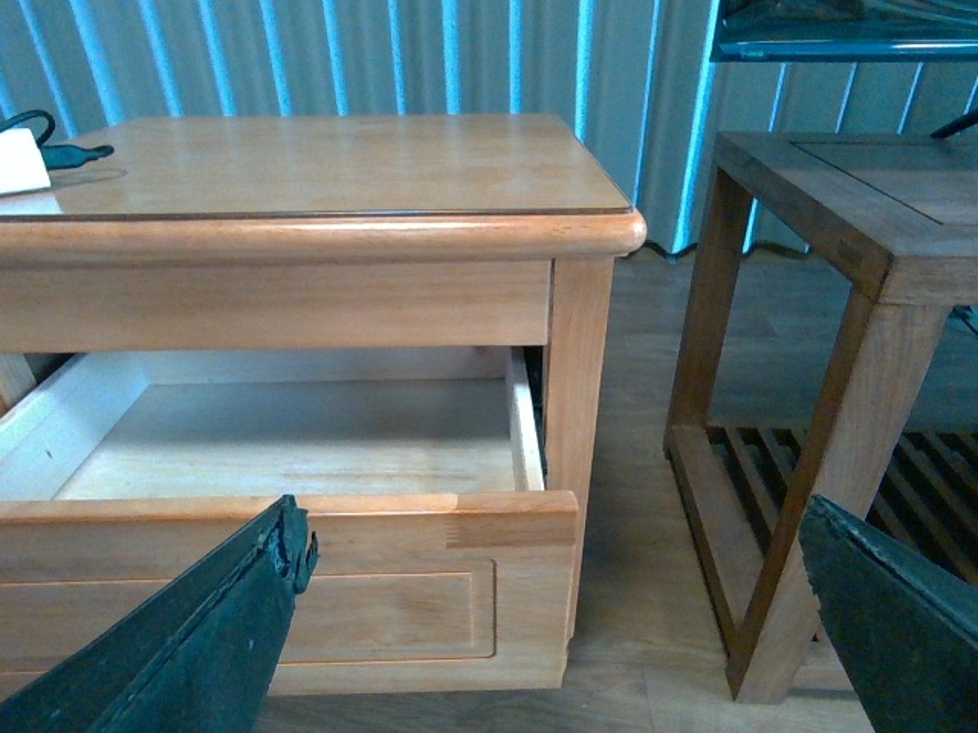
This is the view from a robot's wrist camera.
Which way is the charger @ (20, 159) from the gripper, left or right?
1. right
2. left
Answer: 2.
How far ahead along the tool axis is the charger @ (20, 159) from the TCP?
1. 31.6cm
2. 4.3cm
3. 16.3cm
4. 8.4cm
Answer: 1.
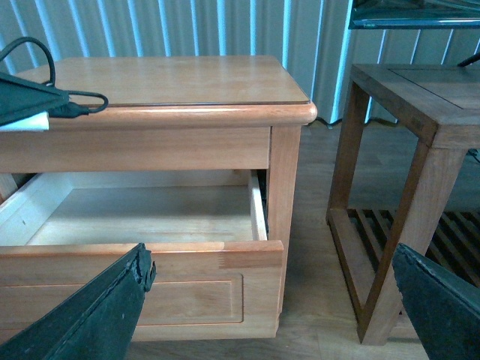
Which way is the drawer @ (143, 214) from the gripper, left or right?
1. left
2. right
Answer: 1.
How far ahead along the tool axis is the drawer @ (143, 214) from the TCP?
1. 33.5cm
2. 62.4cm
3. 18.0cm
Answer: 1.
